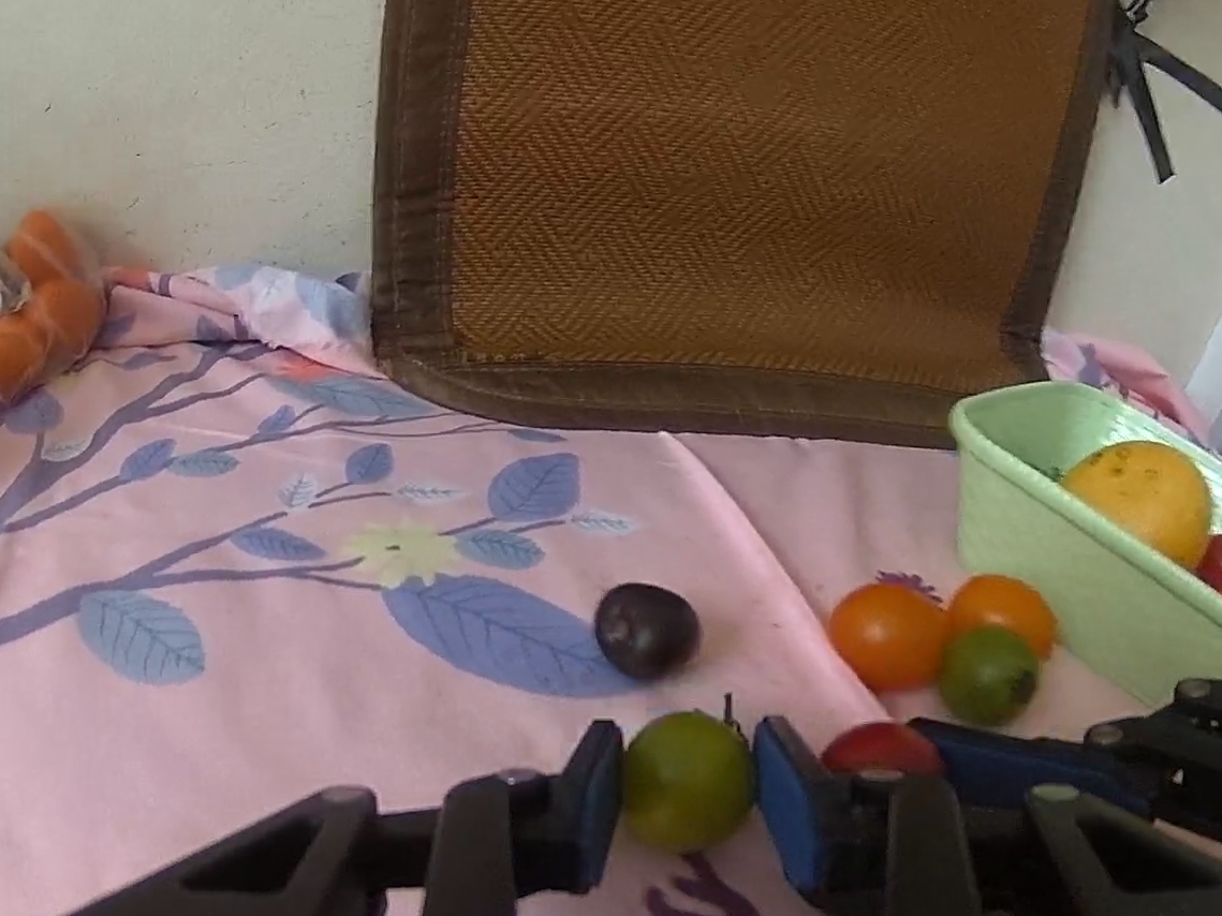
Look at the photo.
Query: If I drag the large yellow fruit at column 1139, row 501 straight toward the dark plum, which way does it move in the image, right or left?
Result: Left
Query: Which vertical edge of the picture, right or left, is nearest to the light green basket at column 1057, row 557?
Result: Right
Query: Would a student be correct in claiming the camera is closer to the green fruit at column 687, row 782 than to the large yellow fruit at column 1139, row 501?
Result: Yes
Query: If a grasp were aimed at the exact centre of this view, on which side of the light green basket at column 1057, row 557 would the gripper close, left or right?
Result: Left
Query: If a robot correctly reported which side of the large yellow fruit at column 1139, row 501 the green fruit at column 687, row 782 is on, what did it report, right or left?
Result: Left
